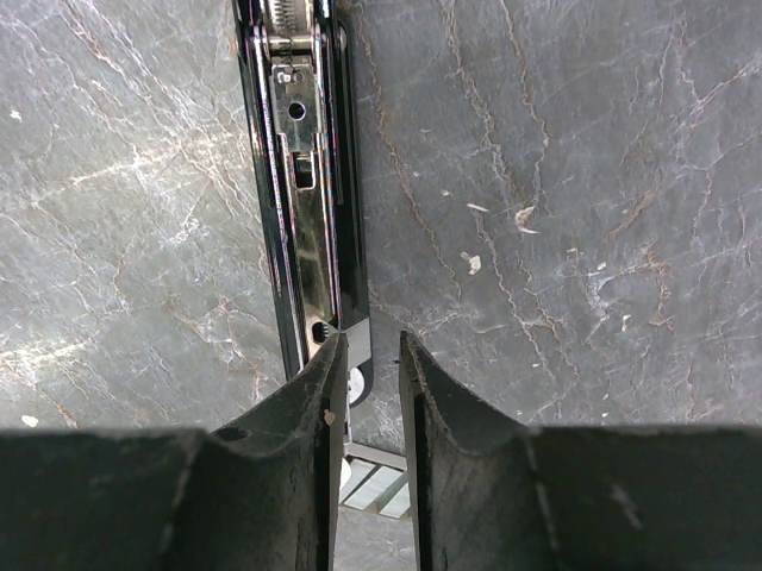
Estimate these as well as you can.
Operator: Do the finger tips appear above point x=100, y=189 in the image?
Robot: no
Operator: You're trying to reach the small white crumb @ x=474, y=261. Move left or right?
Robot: right
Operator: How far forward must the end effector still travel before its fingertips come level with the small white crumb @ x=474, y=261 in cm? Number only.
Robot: 3.8
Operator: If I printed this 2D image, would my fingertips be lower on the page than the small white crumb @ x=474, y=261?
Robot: yes
